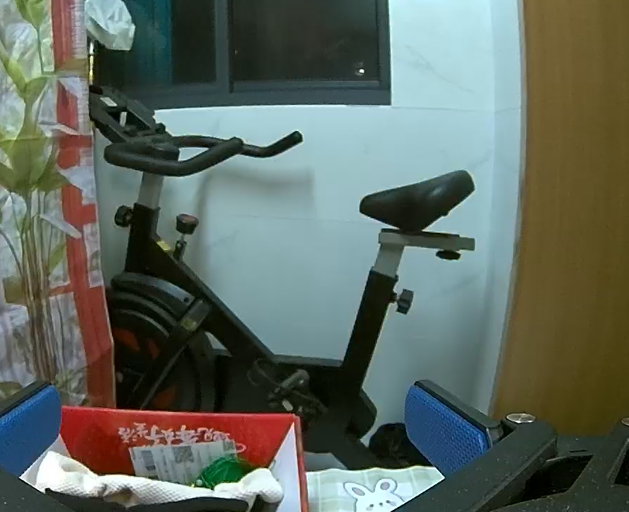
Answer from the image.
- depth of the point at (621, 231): 67 centimetres
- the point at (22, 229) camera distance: 92 centimetres
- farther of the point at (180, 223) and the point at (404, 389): The point at (404, 389)
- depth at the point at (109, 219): 132 centimetres
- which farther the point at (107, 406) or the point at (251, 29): The point at (251, 29)
